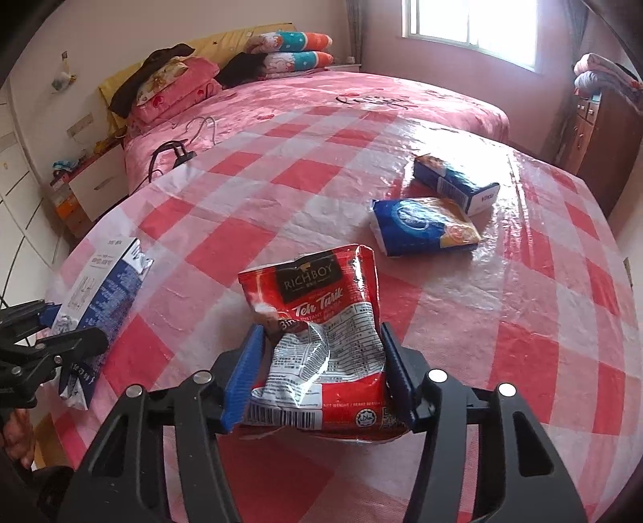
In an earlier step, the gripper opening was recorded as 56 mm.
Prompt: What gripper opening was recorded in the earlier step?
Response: The recorded gripper opening was 56 mm.

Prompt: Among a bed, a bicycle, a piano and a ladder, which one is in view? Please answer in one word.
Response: Bed

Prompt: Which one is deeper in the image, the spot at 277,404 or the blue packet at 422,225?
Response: blue packet at 422,225

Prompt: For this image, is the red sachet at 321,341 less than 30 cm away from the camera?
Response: yes

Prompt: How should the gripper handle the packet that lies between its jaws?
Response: It should close gently on both sides of the packet, since the soft packaging could be crushed or torn.

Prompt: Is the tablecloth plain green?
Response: No, the tablecloth has a red and white checked pattern.

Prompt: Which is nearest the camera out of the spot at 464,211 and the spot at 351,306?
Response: spot at 351,306

